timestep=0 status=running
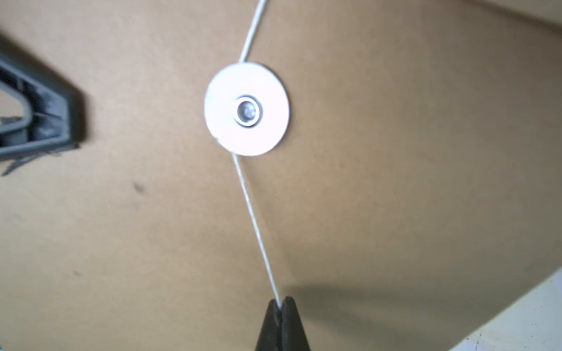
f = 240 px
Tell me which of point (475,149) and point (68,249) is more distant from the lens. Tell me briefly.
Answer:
Point (68,249).
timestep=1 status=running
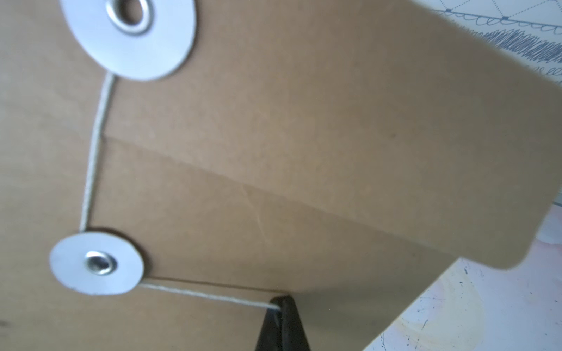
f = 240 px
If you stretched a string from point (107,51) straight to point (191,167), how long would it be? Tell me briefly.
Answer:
About 2.7 cm apart.
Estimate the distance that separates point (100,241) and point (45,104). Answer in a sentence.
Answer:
It comes to 3.4 cm.
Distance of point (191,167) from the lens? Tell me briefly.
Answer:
About 6.0 cm from the camera.
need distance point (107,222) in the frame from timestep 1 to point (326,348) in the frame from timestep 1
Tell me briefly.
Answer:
10.7 cm or so.
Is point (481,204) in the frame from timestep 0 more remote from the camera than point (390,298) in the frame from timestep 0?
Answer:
No.
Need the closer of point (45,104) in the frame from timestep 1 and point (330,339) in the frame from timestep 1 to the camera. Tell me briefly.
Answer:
Looks like point (45,104) in the frame from timestep 1.
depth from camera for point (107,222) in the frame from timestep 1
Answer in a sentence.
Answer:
It's roughly 6.4 cm from the lens.
